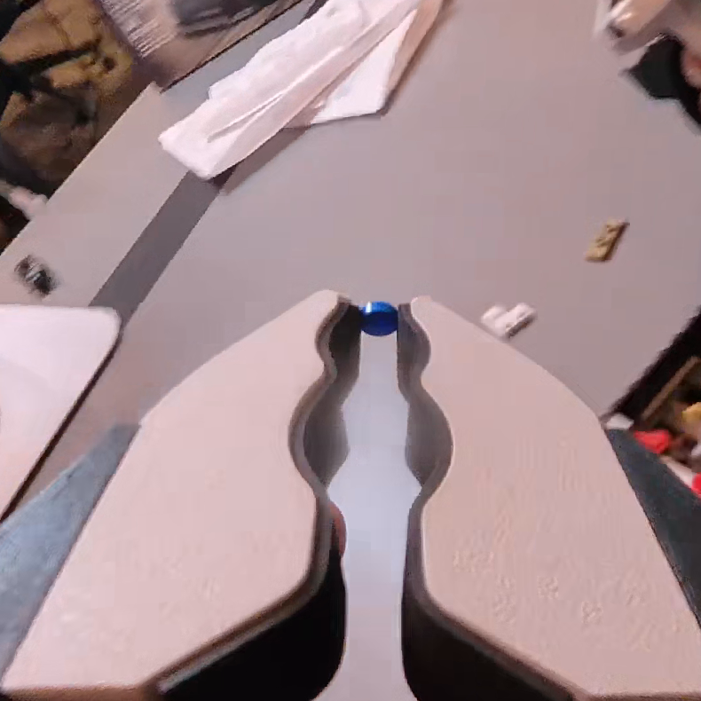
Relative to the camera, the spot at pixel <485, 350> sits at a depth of 0.109 meters.
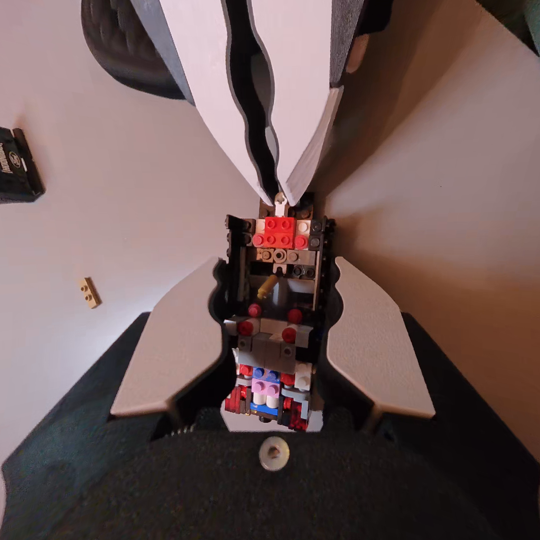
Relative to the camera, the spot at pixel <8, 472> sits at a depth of 0.053 meters.
